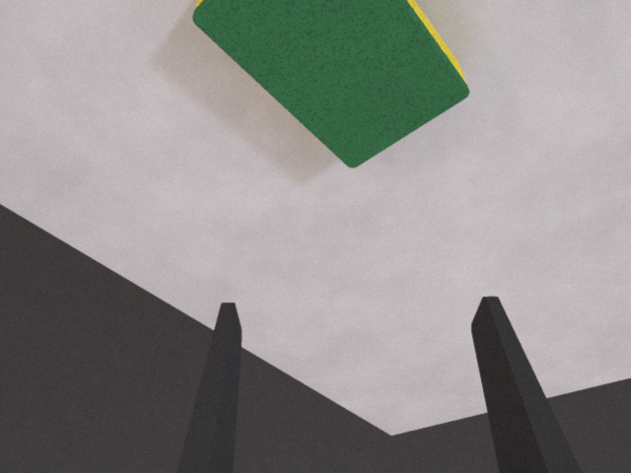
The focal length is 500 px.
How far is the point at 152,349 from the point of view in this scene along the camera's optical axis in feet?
5.643

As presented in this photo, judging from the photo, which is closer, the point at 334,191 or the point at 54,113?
the point at 54,113

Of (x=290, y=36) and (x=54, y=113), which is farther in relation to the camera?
(x=54, y=113)

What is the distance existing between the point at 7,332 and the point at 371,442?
5.518 feet

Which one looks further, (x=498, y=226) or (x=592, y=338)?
(x=592, y=338)

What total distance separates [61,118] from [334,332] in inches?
10.32

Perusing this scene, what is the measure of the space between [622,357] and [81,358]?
1746 millimetres

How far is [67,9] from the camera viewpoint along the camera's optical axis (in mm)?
213

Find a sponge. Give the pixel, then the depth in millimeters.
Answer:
(341, 65), 207 millimeters

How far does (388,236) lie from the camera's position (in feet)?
1.075

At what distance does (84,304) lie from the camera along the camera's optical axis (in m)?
1.505

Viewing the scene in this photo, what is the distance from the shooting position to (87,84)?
0.789 ft

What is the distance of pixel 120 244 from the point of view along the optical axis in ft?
1.086

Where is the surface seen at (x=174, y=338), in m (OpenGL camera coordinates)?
(-0.474, -0.342, -1.666)

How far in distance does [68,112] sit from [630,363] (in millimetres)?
507

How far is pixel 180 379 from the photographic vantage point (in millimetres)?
1902

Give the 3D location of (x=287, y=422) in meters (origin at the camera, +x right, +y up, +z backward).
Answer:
(-0.127, -0.837, -2.238)

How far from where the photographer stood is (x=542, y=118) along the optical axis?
258 mm
